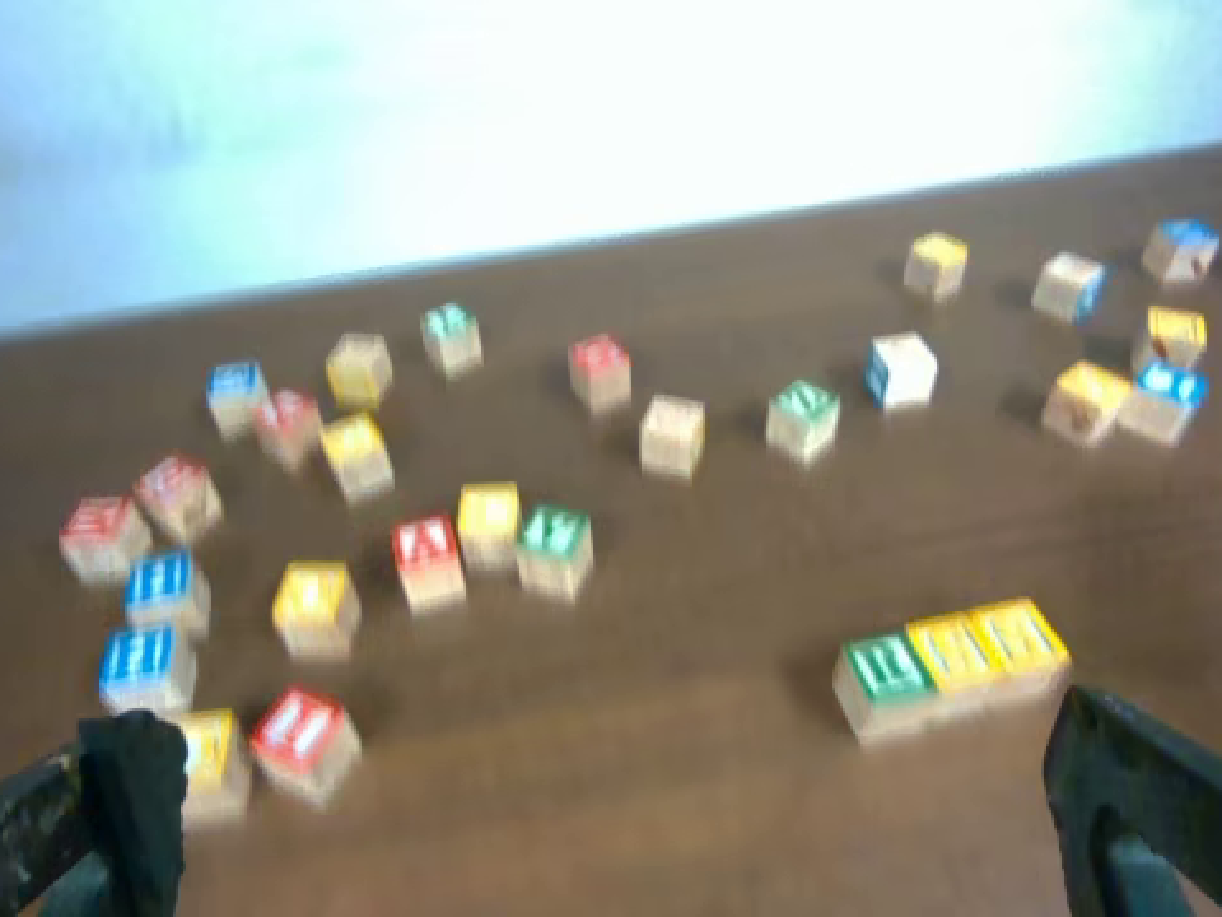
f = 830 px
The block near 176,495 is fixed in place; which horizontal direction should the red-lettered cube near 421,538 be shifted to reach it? Left
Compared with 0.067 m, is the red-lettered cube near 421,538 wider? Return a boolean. False
